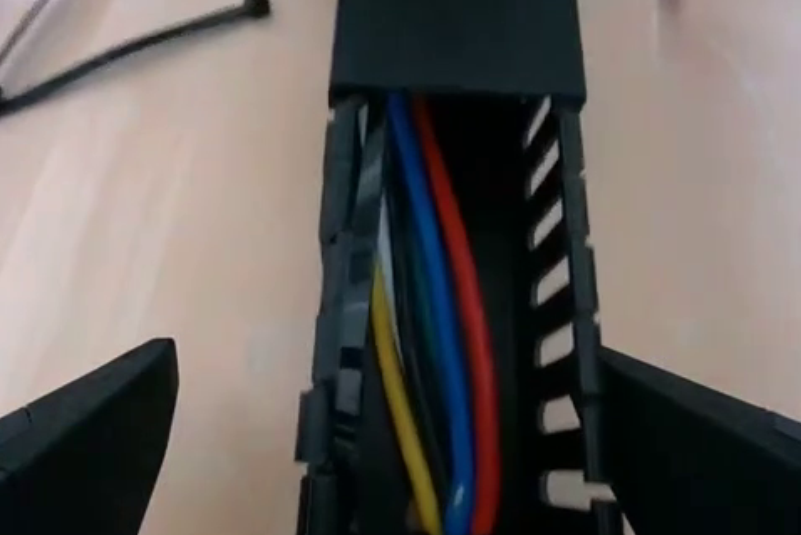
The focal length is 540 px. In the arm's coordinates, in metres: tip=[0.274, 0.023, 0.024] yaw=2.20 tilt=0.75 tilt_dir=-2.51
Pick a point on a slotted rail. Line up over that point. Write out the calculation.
Slotted rail: at (453, 71)
Going straight down, the gripper lands at: (379, 383)
Offset right in the image ≈ 0.014 m
Offset up in the image ≈ 0.055 m
Image right, in the arm's axes = (cos(yaw), sin(yaw)) = (cos(2.20), sin(2.20)) = (-0.589, 0.808)
Image up, in the arm's axes = (-sin(yaw), cos(yaw)) = (-0.808, -0.589)
Move = offset right × image right + offset up × image up = 0.014 × (-0.589, 0.808) + 0.055 × (-0.808, -0.589) = (-0.053, -0.021) m
Target = tip + move = (0.274, 0.023) + (-0.053, -0.021) = (0.221, 0.002) m
Length of the move = √((-0.053)² + (-0.021)²) = 0.057 m
Lined up already (within 0.02 m)? 0.057 ≥ 0.02, so no
